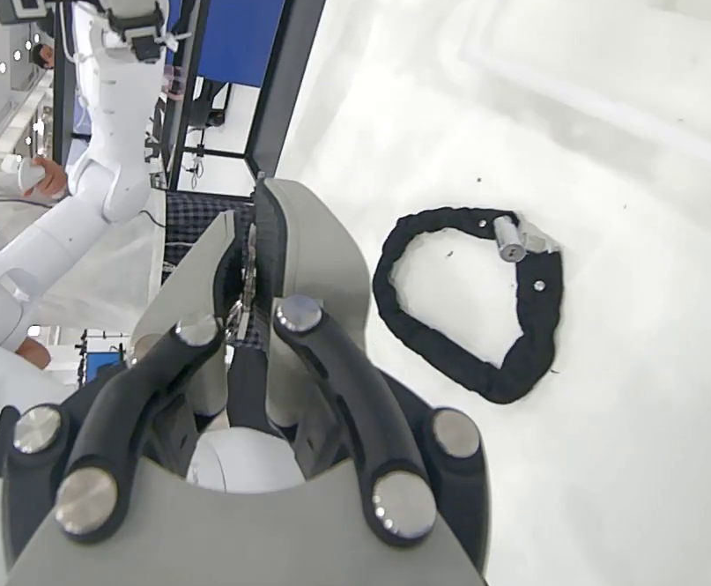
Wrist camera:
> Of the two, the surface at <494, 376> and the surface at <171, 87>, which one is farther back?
surface at <171, 87>
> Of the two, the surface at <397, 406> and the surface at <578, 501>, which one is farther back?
surface at <578, 501>
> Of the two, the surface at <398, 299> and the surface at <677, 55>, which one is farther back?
surface at <398, 299>
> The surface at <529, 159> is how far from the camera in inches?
15.5
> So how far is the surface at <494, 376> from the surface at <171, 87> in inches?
44.1
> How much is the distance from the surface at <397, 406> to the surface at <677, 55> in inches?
12.5
